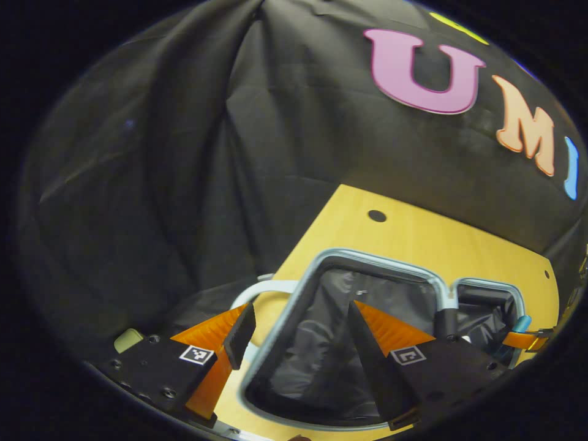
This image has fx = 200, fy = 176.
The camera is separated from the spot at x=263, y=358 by 148 millimeters.
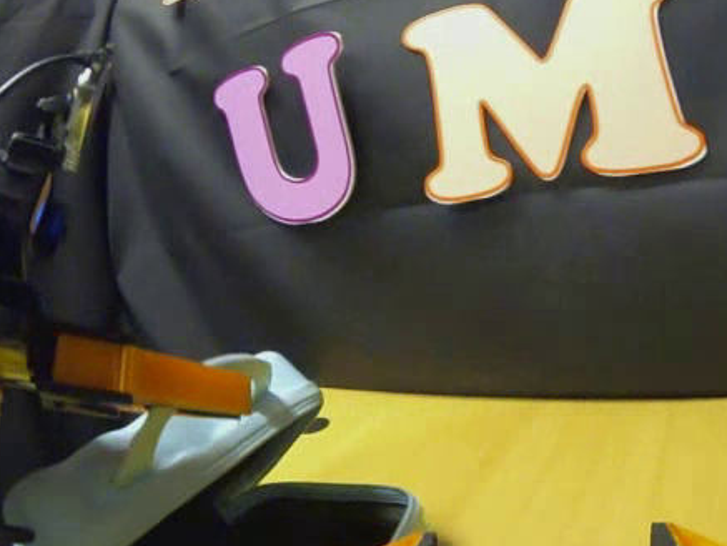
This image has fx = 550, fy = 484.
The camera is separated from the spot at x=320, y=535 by 498 millimeters.
